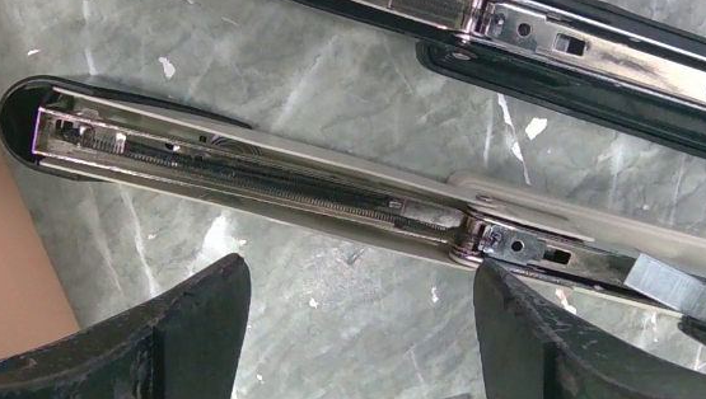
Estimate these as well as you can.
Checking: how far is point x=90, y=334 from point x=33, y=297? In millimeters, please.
It comes to 105 millimeters.

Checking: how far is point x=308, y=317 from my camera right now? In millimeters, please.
About 211 millimeters from the camera.

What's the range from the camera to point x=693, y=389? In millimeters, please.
It's about 61 millimeters away.

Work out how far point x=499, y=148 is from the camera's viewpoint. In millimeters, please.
Around 199 millimeters.

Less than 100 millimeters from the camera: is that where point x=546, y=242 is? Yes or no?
No

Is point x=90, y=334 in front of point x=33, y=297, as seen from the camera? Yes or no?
Yes

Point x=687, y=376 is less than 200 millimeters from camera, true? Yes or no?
Yes

